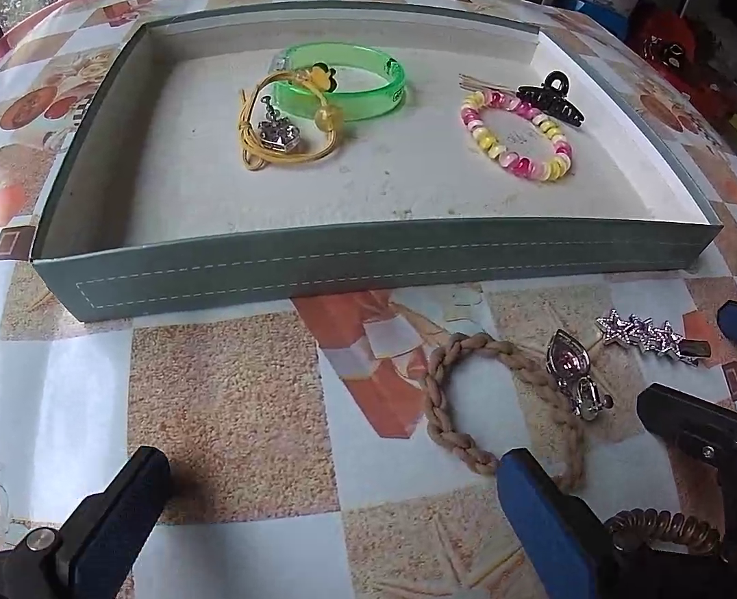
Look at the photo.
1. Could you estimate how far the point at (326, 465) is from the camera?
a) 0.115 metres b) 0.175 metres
a)
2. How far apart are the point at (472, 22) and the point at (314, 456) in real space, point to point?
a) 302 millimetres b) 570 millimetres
a)
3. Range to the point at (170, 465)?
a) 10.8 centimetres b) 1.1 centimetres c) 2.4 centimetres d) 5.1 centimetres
a)
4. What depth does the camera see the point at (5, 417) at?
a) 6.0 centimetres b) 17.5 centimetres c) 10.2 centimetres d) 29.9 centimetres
c)
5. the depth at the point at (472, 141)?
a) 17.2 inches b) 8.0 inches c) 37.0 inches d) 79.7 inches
b)
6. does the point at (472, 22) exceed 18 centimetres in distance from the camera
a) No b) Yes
b)
